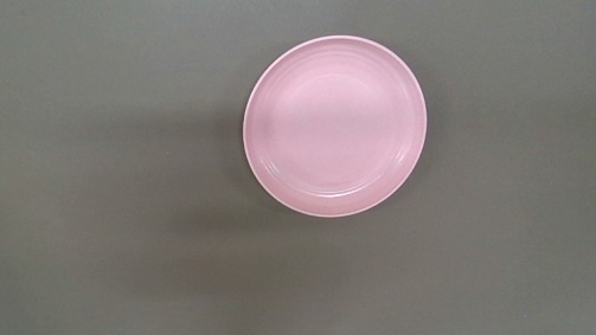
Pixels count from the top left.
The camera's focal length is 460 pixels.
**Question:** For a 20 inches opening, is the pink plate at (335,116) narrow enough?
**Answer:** Yes.

